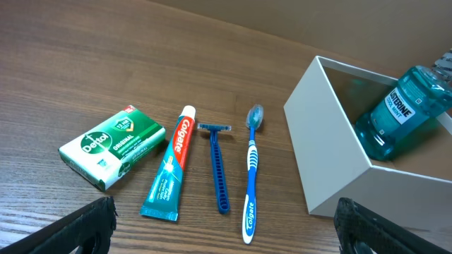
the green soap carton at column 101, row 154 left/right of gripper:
Left.
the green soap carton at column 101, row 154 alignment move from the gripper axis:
Left: 117mm / down: 45mm.
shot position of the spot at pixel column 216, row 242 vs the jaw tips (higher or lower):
Lower.
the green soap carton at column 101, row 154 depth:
213mm.
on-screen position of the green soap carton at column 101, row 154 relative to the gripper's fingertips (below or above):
Above.
